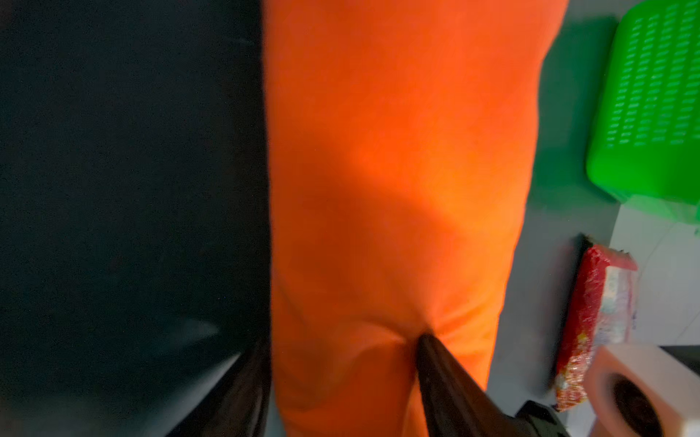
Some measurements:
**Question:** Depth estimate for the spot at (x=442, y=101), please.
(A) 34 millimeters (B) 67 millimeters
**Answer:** B

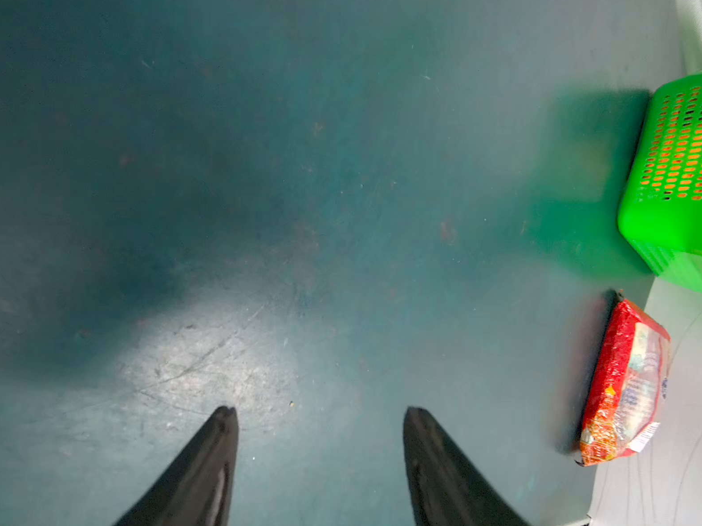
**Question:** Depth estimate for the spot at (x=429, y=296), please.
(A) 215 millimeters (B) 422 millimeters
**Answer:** A

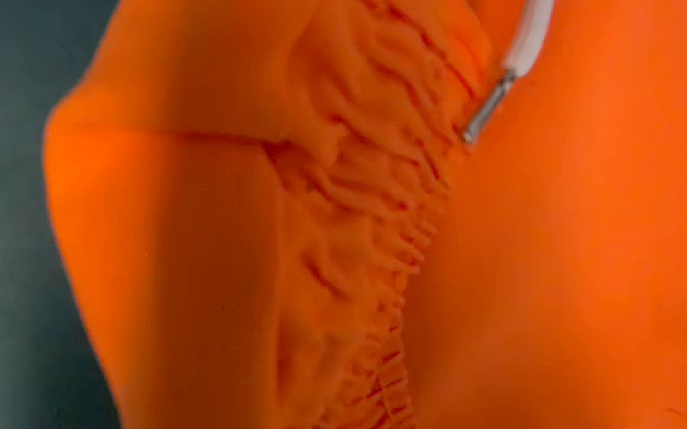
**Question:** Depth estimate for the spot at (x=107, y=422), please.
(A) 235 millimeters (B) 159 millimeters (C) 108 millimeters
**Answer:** C

